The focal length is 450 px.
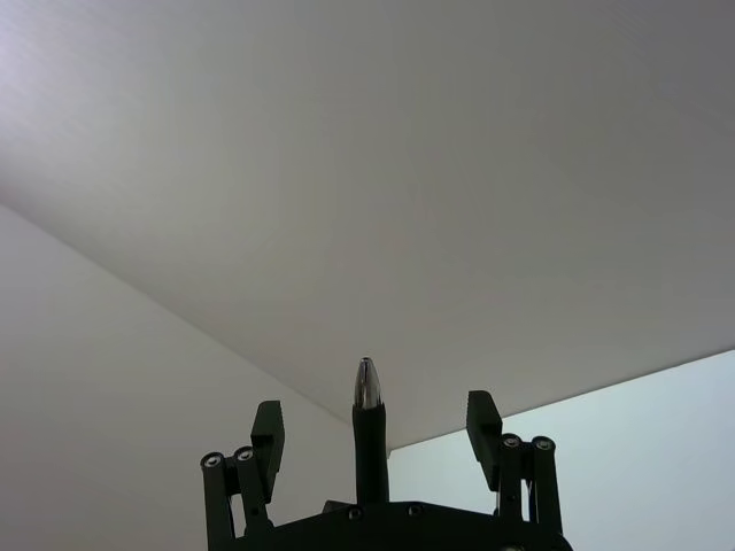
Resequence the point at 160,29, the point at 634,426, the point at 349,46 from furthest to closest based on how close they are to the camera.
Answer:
the point at 634,426, the point at 160,29, the point at 349,46

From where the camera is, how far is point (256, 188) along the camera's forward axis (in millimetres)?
440

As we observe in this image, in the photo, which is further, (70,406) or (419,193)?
(70,406)

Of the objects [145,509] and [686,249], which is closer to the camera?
[686,249]

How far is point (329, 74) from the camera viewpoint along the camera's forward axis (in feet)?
1.027

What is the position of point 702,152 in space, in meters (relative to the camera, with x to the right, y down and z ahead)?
(0.188, -0.069, 0.250)

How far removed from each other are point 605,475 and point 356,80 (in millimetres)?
385

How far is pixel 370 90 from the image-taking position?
30.9 centimetres

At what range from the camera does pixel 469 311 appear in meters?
0.448

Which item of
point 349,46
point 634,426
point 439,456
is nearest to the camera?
point 349,46

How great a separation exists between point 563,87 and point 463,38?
0.064 metres

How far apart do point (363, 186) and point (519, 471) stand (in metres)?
0.291

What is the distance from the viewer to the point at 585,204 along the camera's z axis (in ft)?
1.007

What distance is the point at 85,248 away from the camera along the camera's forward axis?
2.484 ft

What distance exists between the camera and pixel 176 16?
0.330 metres

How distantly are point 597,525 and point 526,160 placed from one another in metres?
0.305

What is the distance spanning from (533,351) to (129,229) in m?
0.546

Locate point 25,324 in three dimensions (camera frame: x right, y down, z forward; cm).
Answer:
(-55.6, 7.9, 73.3)

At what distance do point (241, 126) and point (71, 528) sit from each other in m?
0.650

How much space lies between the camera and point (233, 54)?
0.334 meters

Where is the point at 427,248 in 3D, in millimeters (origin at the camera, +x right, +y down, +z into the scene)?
(56, -25, 406)

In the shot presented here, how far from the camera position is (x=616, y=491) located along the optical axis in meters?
0.372

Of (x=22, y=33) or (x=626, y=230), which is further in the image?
(x=22, y=33)
